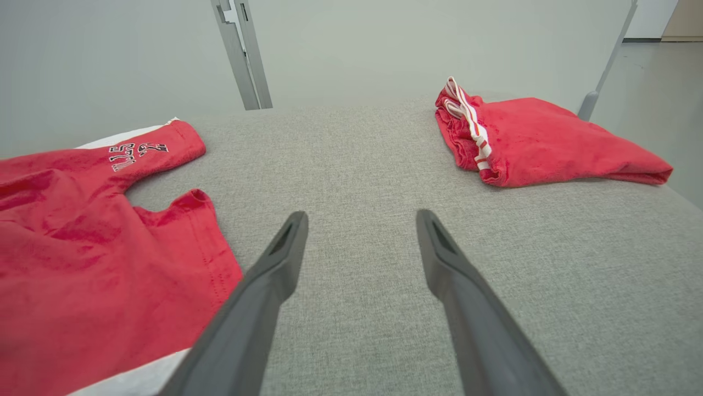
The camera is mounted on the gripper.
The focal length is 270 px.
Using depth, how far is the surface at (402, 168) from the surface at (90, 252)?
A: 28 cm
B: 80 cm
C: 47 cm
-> A
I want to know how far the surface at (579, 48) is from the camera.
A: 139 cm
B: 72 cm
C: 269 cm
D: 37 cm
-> B
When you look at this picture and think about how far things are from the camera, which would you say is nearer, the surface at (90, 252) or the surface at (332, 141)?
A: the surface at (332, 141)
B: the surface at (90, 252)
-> B
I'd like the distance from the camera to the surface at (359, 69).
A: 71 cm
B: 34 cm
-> A
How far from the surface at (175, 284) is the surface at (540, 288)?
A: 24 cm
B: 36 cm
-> A
